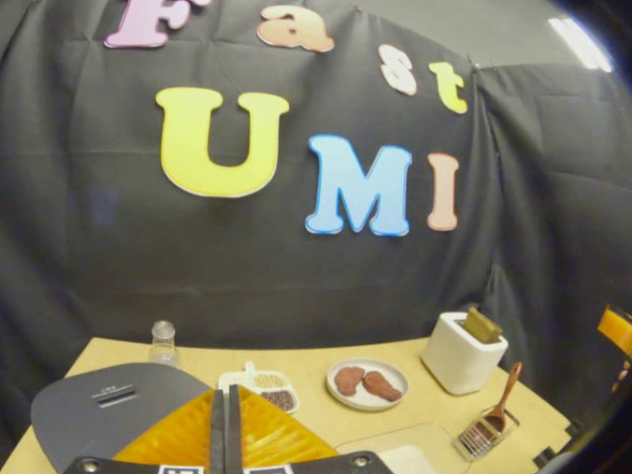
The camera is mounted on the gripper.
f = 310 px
Q: Range to the dark rice cooker at pixel (107, 407)? Round it. Use a full sentence.
A: Relative to the camera, the dark rice cooker at pixel (107, 407) sits at a depth of 21 centimetres.
Q: How far from the camera would you say point (134, 462) is? Round it. Use a full sentence.
A: From where the picture was taken, point (134, 462) is about 6 centimetres away.
Q: Point (165, 69) is how far from the camera? Round it. Use a full sentence.
A: The picture puts point (165, 69) at a depth of 62 centimetres.
Q: Which object lies further away from the lens, point (110, 93) or point (425, 354)? Use a full sentence.
A: In terms of distance to the camera, between point (110, 93) and point (425, 354) the larger belongs to point (425, 354).
Q: Camera distance of point (388, 351)? Round it. Use a full sentence.
A: Looking through the camera, point (388, 351) is about 88 centimetres away.
Q: How far into the scene is point (261, 248), counting from the camera? Round it. Use a full sentence.
A: The distance between the lens and point (261, 248) is 82 centimetres.
